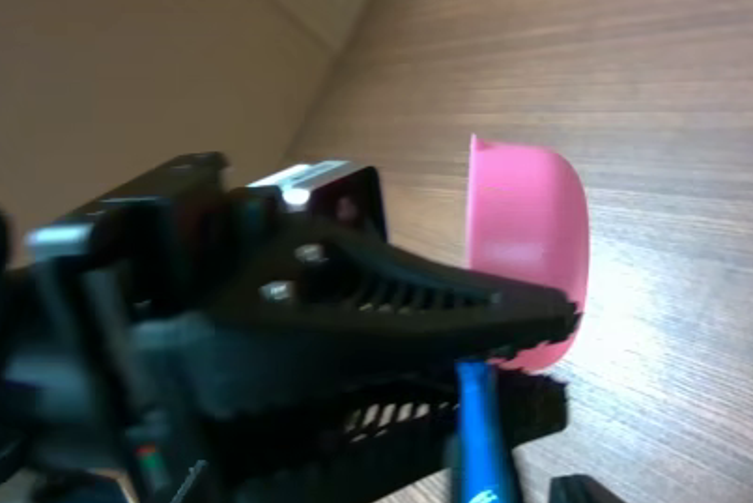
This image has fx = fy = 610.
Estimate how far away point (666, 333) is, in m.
0.39
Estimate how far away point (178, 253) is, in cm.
13.1
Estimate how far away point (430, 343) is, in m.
0.12
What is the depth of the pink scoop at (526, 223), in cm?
16.4
